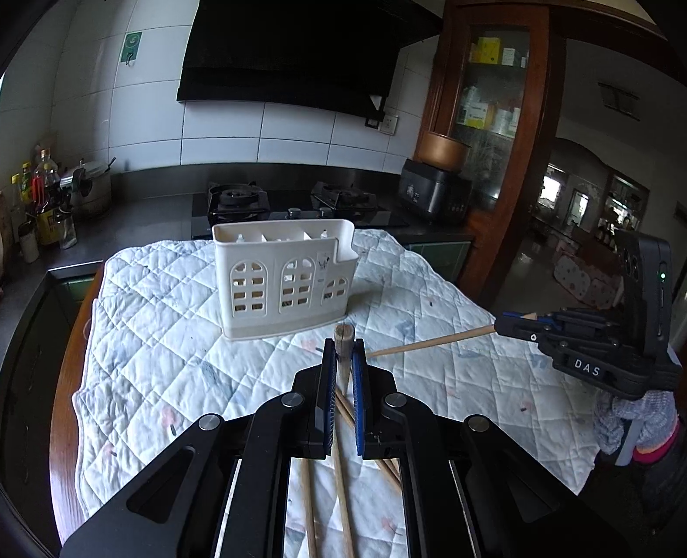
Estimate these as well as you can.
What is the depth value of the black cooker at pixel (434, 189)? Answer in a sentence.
The range from the camera to the black cooker at pixel (434, 189) is 98.8 centimeters.

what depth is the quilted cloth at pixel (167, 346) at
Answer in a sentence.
Measured from the camera, the quilted cloth at pixel (167, 346) is 29.7 centimeters away.

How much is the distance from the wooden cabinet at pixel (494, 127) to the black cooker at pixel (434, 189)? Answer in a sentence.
The 3D distance between the wooden cabinet at pixel (494, 127) and the black cooker at pixel (434, 189) comes to 49.7 centimeters.

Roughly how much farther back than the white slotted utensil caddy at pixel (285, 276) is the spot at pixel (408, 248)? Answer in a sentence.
The depth gap between the white slotted utensil caddy at pixel (285, 276) and the farther spot at pixel (408, 248) is 61.6 centimeters.

